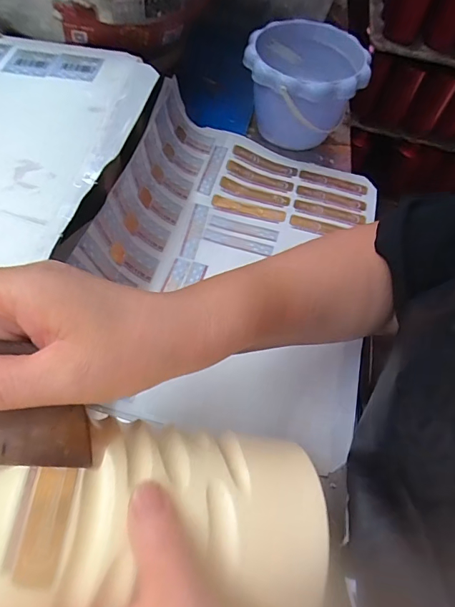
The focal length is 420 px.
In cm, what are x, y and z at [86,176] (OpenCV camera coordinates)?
(-11.7, -10.6, 34.6)

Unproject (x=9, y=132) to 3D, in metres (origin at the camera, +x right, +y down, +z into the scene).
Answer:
(-0.190, -0.149, 0.363)

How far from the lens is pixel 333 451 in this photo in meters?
0.39

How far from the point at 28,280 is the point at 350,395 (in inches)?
12.60

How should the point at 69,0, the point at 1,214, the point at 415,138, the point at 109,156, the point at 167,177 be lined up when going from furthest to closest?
the point at 415,138
the point at 167,177
the point at 69,0
the point at 109,156
the point at 1,214

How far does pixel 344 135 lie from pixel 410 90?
2.245ft

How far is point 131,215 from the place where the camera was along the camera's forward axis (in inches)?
17.40

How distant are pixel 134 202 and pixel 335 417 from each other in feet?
0.99

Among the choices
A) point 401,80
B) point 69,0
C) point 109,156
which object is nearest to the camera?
point 109,156

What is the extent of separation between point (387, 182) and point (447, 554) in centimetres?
130.4

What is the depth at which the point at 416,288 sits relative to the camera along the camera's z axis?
0.29m

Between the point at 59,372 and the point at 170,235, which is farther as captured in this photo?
the point at 170,235

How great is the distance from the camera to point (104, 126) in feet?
1.25

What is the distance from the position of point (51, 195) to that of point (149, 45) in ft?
0.79

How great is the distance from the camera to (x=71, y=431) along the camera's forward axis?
0.21 meters

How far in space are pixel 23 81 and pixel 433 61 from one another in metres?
1.02

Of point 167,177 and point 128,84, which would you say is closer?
point 128,84

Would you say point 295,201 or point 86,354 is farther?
point 295,201

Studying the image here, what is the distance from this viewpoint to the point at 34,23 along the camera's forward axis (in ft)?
1.39

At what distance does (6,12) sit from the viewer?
423 millimetres

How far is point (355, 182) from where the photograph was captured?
56.5cm

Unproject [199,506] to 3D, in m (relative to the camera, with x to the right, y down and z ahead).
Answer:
(-0.014, 0.103, 0.210)

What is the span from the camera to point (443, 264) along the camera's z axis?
0.27 m
